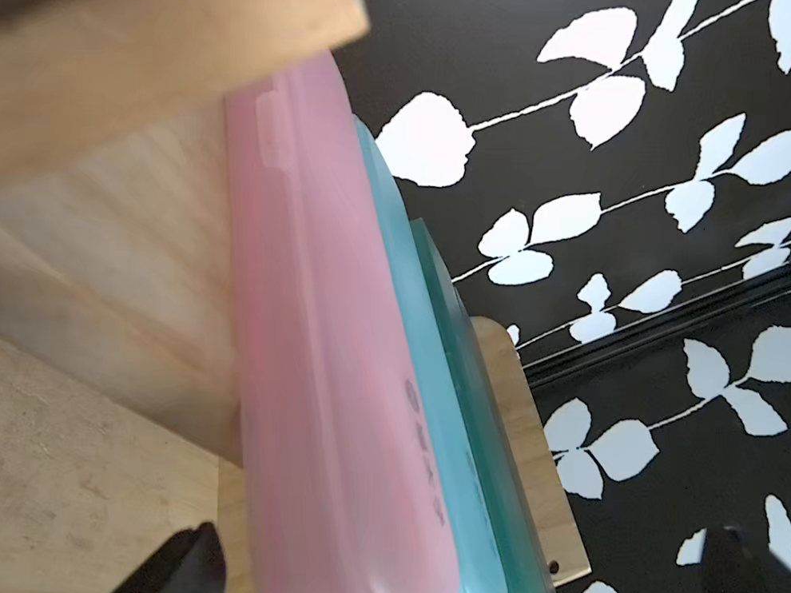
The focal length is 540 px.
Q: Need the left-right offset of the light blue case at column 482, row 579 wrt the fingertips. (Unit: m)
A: right: 0.004 m
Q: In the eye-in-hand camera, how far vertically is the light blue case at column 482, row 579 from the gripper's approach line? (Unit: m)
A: down: 0.082 m
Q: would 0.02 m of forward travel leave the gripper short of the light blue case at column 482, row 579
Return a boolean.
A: true
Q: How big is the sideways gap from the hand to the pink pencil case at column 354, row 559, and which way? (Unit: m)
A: left: 0.020 m
